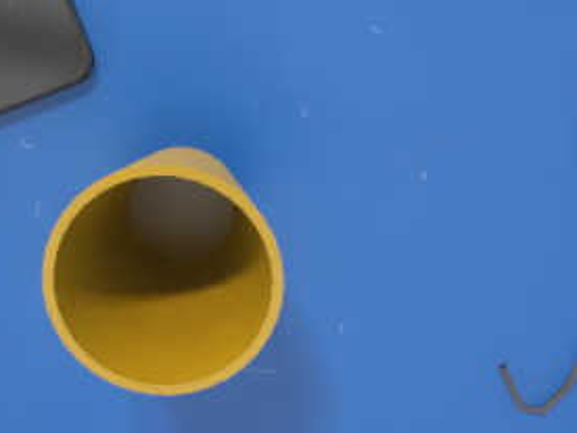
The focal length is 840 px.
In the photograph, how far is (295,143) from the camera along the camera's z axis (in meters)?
0.325

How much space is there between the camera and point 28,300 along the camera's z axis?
1.084 feet

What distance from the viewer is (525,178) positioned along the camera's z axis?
1.096 ft

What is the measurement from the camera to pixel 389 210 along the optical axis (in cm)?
33.3

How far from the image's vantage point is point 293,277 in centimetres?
33.6

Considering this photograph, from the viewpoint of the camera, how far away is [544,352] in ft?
1.151

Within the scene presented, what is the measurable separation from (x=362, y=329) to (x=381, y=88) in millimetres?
96

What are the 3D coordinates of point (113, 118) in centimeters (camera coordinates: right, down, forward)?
(-6.6, -3.7, 31.7)

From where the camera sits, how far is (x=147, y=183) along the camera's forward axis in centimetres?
32.0

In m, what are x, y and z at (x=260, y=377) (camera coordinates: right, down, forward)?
(-0.012, 0.067, 0.345)

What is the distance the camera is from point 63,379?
0.339 meters

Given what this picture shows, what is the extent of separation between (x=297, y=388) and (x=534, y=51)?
0.158 meters
